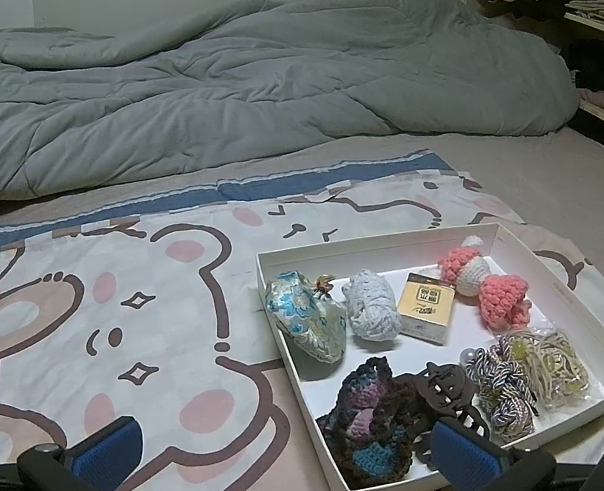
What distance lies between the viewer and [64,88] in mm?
725

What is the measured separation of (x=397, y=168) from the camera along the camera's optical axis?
0.742 meters

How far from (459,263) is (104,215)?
1.498 ft

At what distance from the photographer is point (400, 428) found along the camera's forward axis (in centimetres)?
26.9

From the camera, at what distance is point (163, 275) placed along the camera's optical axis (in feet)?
1.541

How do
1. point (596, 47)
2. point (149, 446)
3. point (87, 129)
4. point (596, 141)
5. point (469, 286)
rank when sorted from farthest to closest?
point (596, 47) > point (596, 141) > point (87, 129) > point (469, 286) > point (149, 446)

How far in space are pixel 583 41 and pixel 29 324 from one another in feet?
5.650

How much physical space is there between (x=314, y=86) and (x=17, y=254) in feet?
1.996

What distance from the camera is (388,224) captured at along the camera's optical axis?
58.2 cm

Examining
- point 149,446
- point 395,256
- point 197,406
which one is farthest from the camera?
point 395,256

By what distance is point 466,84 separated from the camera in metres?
0.977

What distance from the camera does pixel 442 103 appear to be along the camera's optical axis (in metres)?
0.919

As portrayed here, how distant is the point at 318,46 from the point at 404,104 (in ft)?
0.910

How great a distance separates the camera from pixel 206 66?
2.946ft

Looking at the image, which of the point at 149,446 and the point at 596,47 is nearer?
the point at 149,446

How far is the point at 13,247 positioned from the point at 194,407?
0.351 metres

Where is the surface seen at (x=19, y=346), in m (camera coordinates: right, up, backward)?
(-0.290, -0.093, -0.374)

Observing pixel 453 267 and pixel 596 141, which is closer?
pixel 453 267

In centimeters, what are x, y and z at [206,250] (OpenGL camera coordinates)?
(-11.3, -0.4, -51.2)

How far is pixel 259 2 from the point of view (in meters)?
1.041

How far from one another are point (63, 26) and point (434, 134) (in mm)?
976

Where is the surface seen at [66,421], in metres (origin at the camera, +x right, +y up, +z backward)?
(-0.200, -0.142, -0.310)
